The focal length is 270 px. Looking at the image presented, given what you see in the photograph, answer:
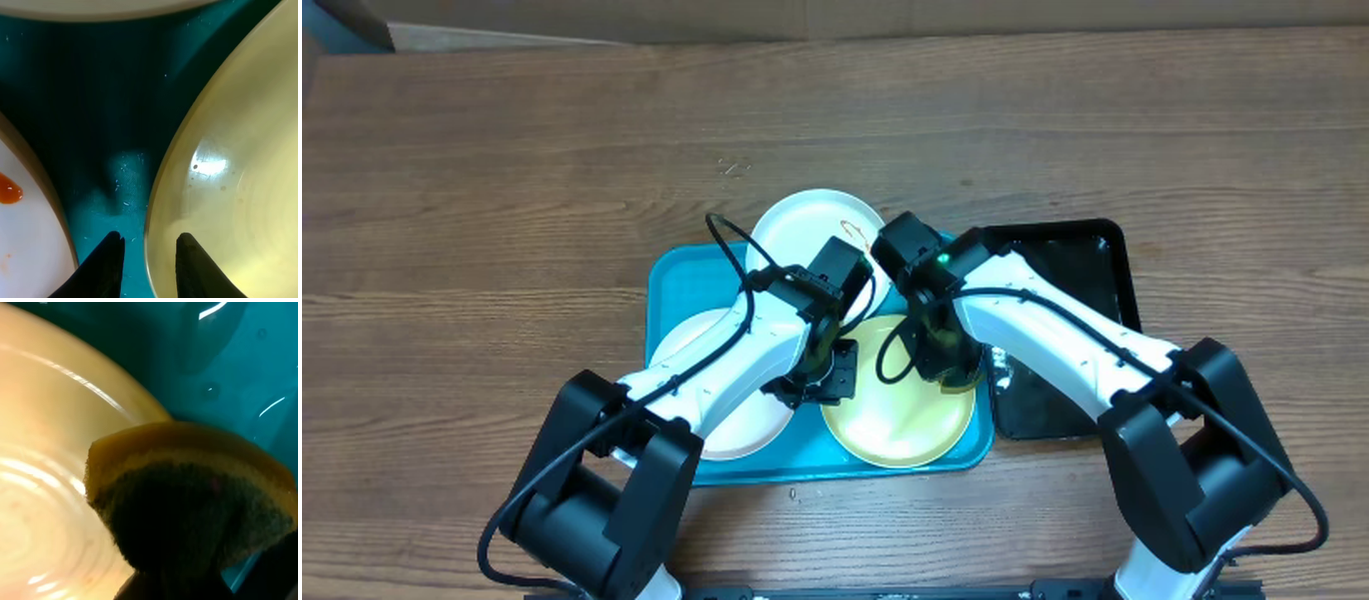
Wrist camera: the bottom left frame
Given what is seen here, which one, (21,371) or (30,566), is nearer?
(21,371)

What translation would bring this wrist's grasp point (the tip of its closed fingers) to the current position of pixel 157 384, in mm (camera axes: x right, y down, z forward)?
(-6, -60, 9)

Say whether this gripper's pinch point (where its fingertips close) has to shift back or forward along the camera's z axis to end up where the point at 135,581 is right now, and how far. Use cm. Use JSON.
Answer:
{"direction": "back", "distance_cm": 3.2}

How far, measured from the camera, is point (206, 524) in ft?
0.213

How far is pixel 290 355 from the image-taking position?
0.098 metres

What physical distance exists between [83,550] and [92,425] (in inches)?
2.36

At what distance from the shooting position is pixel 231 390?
0.104 m

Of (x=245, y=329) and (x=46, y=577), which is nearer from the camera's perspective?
(x=245, y=329)

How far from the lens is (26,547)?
0.123m

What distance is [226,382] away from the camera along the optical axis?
0.338 ft

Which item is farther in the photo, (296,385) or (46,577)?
(46,577)

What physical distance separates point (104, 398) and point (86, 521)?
0.053m

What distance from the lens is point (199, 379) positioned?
0.103 metres

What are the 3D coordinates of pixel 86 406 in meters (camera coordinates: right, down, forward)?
(-0.021, -0.015, 0.093)

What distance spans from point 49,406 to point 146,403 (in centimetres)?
3.2

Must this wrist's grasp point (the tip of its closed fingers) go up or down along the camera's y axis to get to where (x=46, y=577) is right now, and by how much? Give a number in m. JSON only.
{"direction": "down", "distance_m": 0.025}

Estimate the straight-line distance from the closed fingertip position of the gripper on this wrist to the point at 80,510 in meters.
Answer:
0.042

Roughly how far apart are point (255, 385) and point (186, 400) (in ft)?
0.093

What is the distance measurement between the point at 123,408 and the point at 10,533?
0.075 metres

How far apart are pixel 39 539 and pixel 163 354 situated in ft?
0.303

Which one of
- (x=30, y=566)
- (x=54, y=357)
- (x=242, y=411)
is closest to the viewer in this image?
(x=54, y=357)

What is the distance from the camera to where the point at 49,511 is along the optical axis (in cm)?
11.3

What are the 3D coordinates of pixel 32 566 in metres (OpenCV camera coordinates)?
(-0.053, 0.053, 0.129)

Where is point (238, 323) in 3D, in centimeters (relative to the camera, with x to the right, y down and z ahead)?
(3.3, -4.6, 9.4)

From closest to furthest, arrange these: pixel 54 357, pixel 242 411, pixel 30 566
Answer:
1. pixel 54 357
2. pixel 242 411
3. pixel 30 566

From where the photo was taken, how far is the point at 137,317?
0.308 feet

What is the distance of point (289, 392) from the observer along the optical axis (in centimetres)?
10.4
